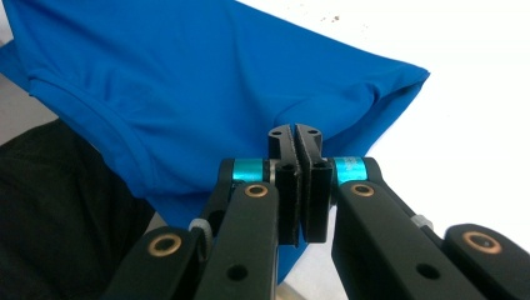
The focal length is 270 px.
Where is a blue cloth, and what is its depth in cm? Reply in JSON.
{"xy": [171, 78], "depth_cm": 22.2}
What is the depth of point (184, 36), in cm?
25.5
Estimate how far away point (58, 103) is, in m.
0.200
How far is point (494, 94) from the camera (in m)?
0.217
